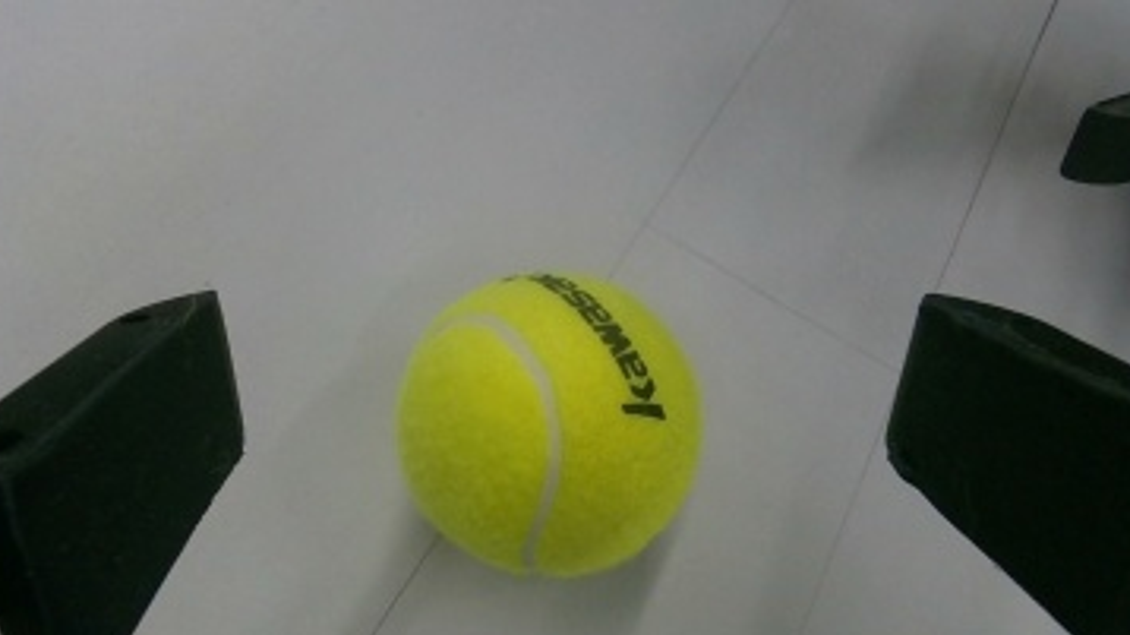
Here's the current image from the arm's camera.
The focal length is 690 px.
Input: I'm wondering whether the tennis ball at pixel 550,418 is less wide than 1 inch. Answer in JSON.
Output: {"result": false}
